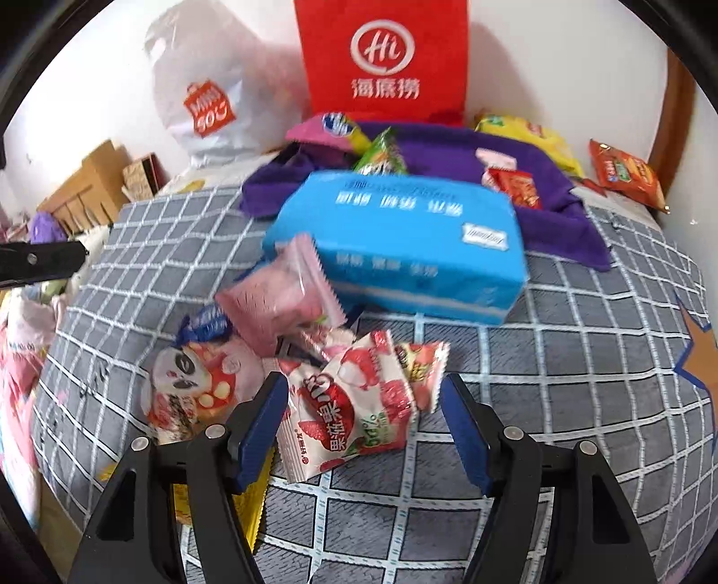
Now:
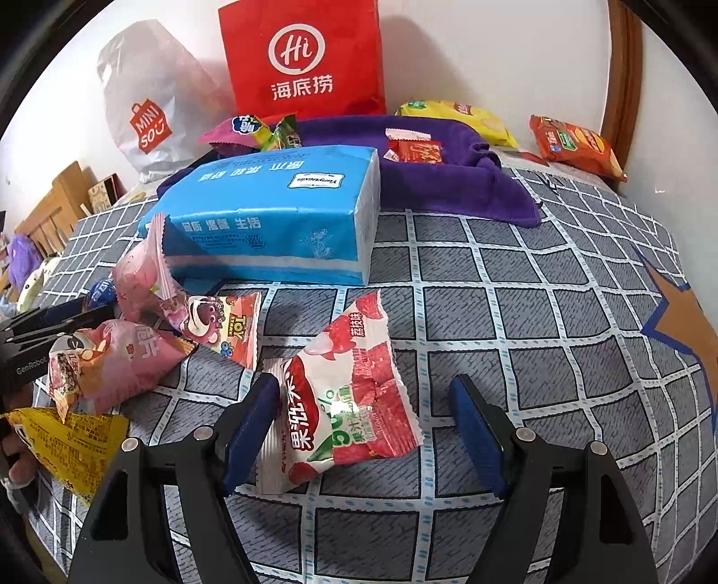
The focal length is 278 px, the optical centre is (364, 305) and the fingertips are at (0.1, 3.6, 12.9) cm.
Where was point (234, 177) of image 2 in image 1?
[386, 209]
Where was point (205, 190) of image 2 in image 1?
[352, 217]
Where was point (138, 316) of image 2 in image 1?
[276, 348]
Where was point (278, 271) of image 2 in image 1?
[427, 307]
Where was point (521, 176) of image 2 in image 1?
[592, 214]
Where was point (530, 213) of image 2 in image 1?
[605, 259]
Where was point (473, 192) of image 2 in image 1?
[567, 238]
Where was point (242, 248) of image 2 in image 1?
[401, 285]
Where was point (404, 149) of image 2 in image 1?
[505, 182]
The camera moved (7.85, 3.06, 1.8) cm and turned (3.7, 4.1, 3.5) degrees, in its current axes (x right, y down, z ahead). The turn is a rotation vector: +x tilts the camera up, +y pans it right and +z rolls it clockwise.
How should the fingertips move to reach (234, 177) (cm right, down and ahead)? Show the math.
In image 1: (386, 209)
Lens distortion: too large to triangulate
Depth by eye ≈ 14.2 cm
Right of the camera ≈ -7.9 cm
Down from the camera ≈ -7.8 cm
Offset = (right, down, depth) - fingertips = (-7.9, -7.8, 14.2) - (0.1, 3.6, 12.9) = (-8.0, -11.4, 1.3) cm
Is that point where the fingertips would close? no
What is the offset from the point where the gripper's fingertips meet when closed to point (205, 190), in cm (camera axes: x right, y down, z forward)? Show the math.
In image 1: (352, 217)
Lens distortion: too large to triangulate
Depth by eye ≈ 14.0 cm
Right of the camera ≈ -9.8 cm
Down from the camera ≈ -7.1 cm
Offset = (right, down, depth) - fingertips = (-9.8, -7.1, 14.0) - (0.1, 3.6, 12.9) = (-9.9, -10.7, 1.1) cm
Is that point where the fingertips would close? no
